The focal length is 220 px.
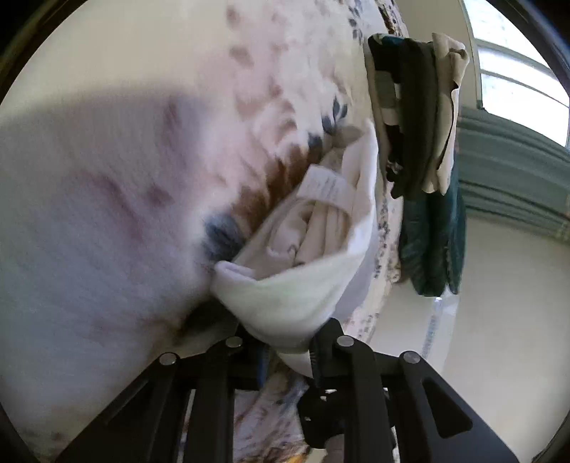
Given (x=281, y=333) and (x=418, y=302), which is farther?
(x=418, y=302)

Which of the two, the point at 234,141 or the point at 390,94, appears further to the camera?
the point at 390,94

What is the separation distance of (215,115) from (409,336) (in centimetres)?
115.8

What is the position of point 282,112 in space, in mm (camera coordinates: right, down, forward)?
(-4, -82, 118)

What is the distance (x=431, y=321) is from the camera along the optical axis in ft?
2.980

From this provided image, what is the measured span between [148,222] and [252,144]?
0.066m

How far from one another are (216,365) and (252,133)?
4.26 inches

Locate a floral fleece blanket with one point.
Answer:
[107, 196]

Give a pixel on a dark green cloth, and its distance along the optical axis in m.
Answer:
(431,242), 0.733 m

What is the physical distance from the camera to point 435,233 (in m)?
0.703

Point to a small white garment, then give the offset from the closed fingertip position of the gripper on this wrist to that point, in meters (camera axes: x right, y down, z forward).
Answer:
(295, 281), offset (0.003, -0.022, -0.057)

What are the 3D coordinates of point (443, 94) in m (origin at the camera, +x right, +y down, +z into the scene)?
(0.222, -0.215, 0.195)

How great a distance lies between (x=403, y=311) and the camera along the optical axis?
3.245ft

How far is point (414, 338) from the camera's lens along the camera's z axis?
88.0cm

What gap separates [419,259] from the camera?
0.822 metres

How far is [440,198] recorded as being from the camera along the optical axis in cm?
63.2

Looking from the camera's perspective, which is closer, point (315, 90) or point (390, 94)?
point (315, 90)

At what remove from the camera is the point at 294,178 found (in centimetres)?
13.7

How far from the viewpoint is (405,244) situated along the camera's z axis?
2.608ft
